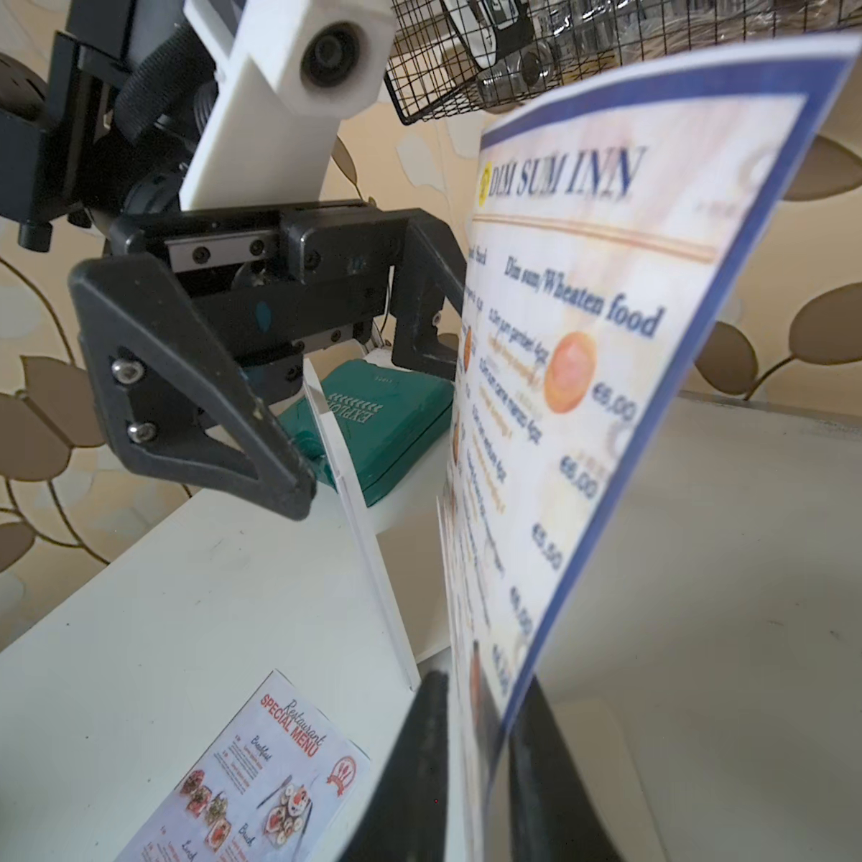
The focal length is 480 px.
<question>Someone faces the lens and wants the Special Menu. Starting from the Dim Sum Inn menu, which way should they reach, their left or right?</question>
<answer>right</answer>
<question>If you spun the picture half a turn, which of the Dim Sum Inn menu or the Special Menu would sit lower in the frame?</question>
<answer>the Dim Sum Inn menu</answer>
<question>If they were exactly equal in size, which would fill less of the frame: the Dim Sum Inn menu or the Special Menu?</question>
<answer>the Special Menu</answer>
<question>Nudge the Special Menu a little leftward in the picture: are the Dim Sum Inn menu and the Special Menu then further apart or closer together?</question>
<answer>further apart</answer>
<question>Were both items moved onto the same ray from the camera without changing their distances, which would be the occluder, the Special Menu or the Dim Sum Inn menu?</question>
<answer>the Dim Sum Inn menu</answer>
